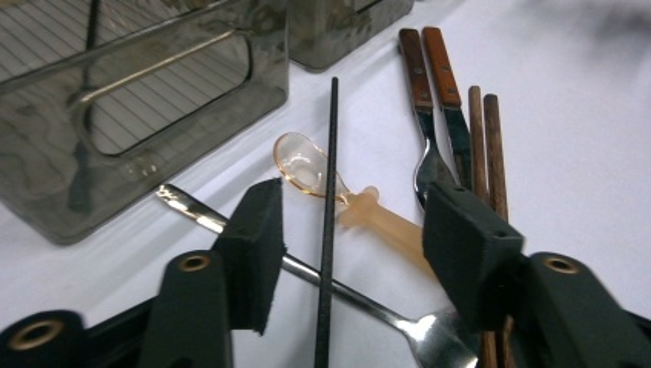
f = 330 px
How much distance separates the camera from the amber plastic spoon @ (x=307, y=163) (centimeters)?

Its depth is about 18.9 centimeters.

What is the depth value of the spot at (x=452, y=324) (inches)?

Close to 5.5 inches.

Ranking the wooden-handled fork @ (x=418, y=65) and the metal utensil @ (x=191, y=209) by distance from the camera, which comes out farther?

I'd go with the wooden-handled fork.

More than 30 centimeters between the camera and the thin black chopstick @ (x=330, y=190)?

No

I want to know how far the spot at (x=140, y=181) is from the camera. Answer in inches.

It's 6.3 inches away.

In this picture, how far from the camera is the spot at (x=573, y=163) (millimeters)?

Depth: 209 millimeters.

